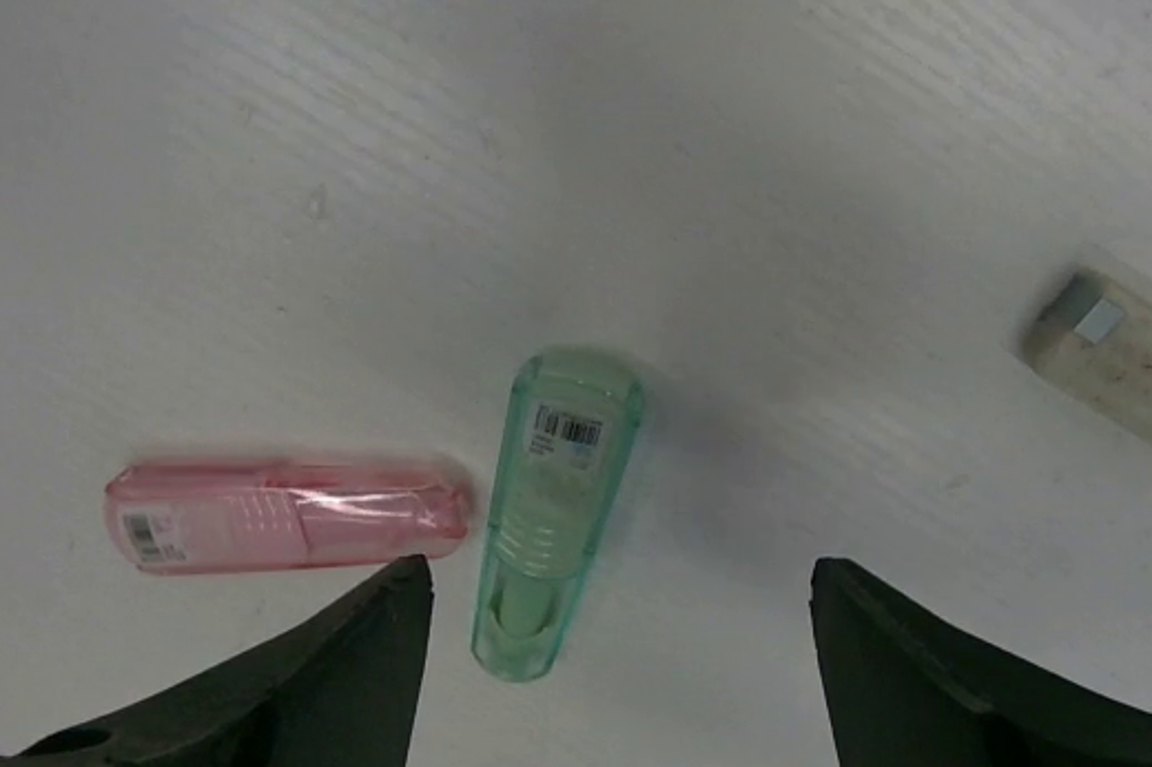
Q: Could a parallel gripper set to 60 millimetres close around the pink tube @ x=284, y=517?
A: yes
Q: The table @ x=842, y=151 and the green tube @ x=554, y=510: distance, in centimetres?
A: around 9.1 centimetres
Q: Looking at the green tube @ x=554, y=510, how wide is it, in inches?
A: around 1.0 inches
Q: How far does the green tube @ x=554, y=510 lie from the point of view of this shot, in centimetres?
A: around 18.7 centimetres
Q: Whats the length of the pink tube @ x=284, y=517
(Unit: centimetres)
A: around 8.5 centimetres
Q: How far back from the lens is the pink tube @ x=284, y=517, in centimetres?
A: around 19.7 centimetres
